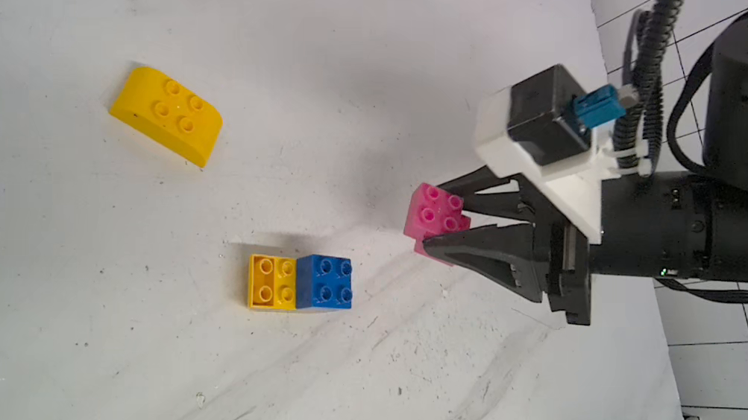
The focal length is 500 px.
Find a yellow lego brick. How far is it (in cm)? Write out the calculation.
Location: (159, 106)
Endpoints: (155, 140), (186, 88)
Size in the image = √((186 − 155)² + (140 − 88)²) = 61 px
True size ≈ 3.6 cm
Distance from the camera = focal length × true size ÷ size in the image = 500 × 3.6 ÷ 61 = 29.5 cm
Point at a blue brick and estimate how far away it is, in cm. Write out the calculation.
Location: (323, 274)
Endpoints: (297, 281), (351, 281)
Size in the image = 351 − 297 = 54 px
True size ≈ 3.7 cm
Distance from the camera = focal length × true size ÷ size in the image = 500 × 3.7 ÷ 54 = 34.3 cm
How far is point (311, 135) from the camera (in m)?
0.393
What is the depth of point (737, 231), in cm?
25.1
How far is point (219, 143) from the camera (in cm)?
34.0
